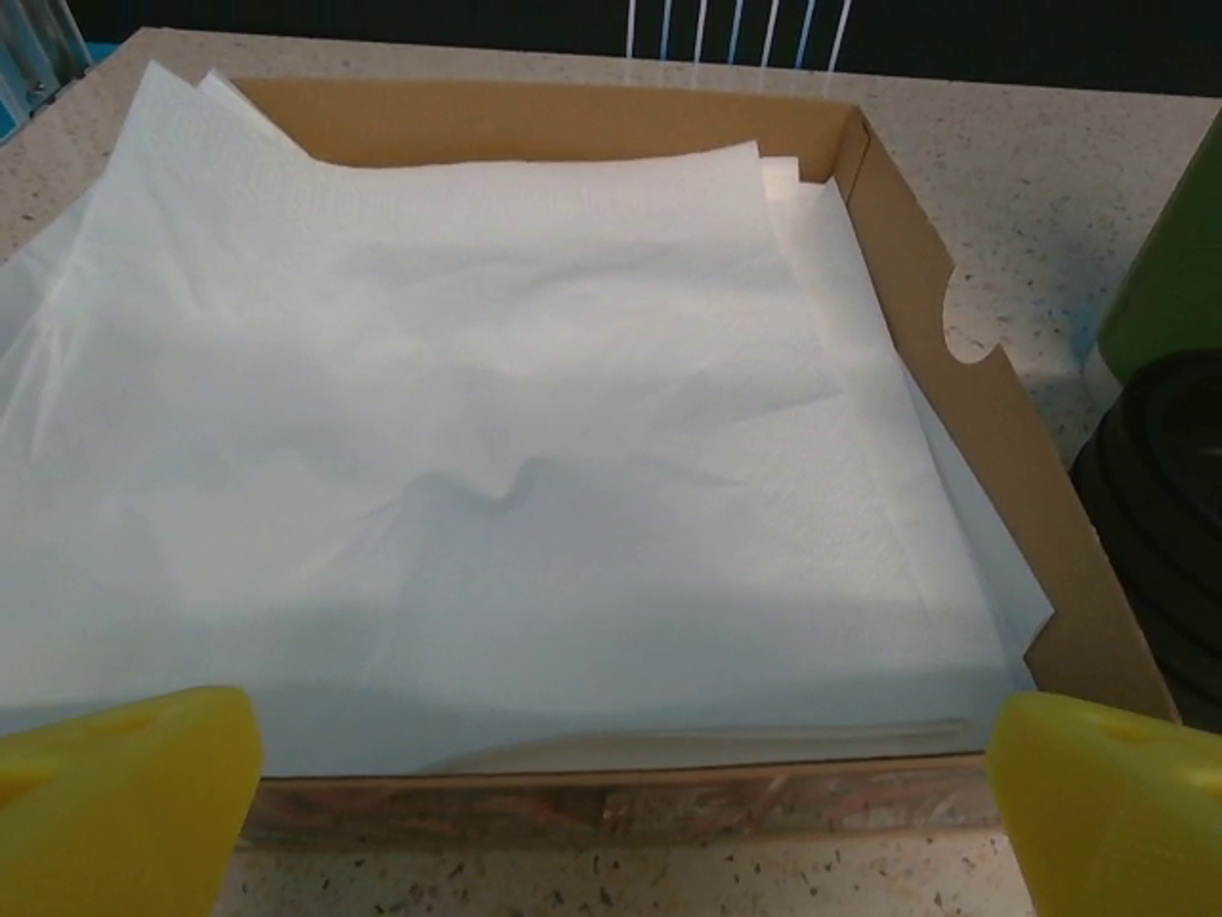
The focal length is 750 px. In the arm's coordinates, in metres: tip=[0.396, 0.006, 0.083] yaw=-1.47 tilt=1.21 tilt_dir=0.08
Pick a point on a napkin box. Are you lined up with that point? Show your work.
Napkin box: pixel (1089, 654)
Going straight down, the gripper lands at: (608, 802)
Error right in the picture ≈ 0.086 m
Error up in the picture ≈ 0.027 m
Picture right, in the arm's axes = (cos(yaw), sin(yaw)) = (cos(-1.47), sin(-1.47)) = (0.101, -0.995)
Picture up, in the arm's axes = (-sin(yaw), cos(yaw)) = (0.995, 0.101)
Move = error right · picture right + error up · picture up = 0.086 · (0.101, -0.995) + 0.027 · (0.995, 0.101) = (0.036, -0.083) m
Target = tip + move = (0.396, 0.006) + (0.036, -0.083) = (0.432, -0.077) m
Distance to move = √(0.036² + (-0.083)²) = 0.090 m
Lined up (within 0.02 m)? 0.090 ≥ 0.02, so no
